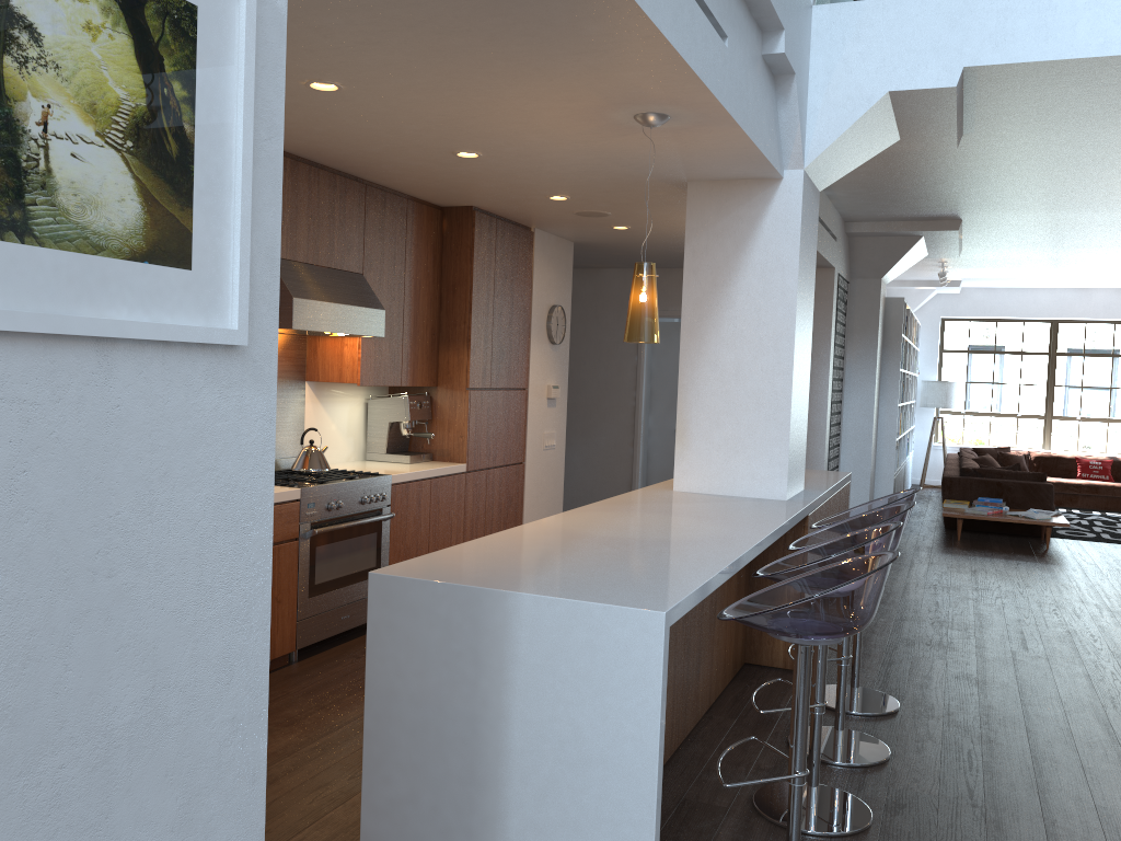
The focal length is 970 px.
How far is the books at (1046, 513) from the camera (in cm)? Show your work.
Edges: (1025, 512), (1061, 513)
Real span ≈ 35.3 cm
Span in the image = √((1061 − 1025)² + (513 − 512)²) = 36 px
Distance = focal length × real span / span in the image = 970 × 35.3 / 36 = 951.1 cm
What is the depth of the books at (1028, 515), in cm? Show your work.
Edges: (1008, 511), (1053, 516)
Real span ≈ 43.8 cm
Span in the image = √((1053 − 1008)² + (516 − 511)²) = 45 px
Distance = focal length × real span / span in the image = 970 × 43.8 / 45 = 944.1 cm
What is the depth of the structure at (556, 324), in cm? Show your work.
Edges: (556, 304), (556, 345)
Real span ≈ 30.8 cm
Span in the image = 345 − 304 = 41 px
Distance = focal length × real span / span in the image = 970 × 30.8 / 41 = 728.7 cm
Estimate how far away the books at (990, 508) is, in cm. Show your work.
Edges: (969, 507), (1009, 510)
Real span ≈ 40.6 cm
Span in the image = √((1009 − 969)² + (510 − 507)²) = 40 px
Distance = focal length × real span / span in the image = 970 × 40.6 / 40 = 984.5 cm
